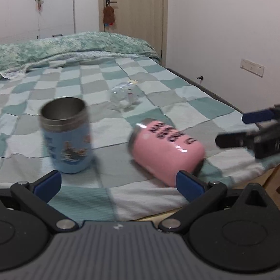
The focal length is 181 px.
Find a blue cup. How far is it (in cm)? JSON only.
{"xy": [67, 135], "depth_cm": 24.8}
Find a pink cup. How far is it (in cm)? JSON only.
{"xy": [165, 150], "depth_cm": 24.5}
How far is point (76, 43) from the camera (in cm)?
96.9
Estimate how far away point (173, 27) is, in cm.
205.2
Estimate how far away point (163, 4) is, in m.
1.943
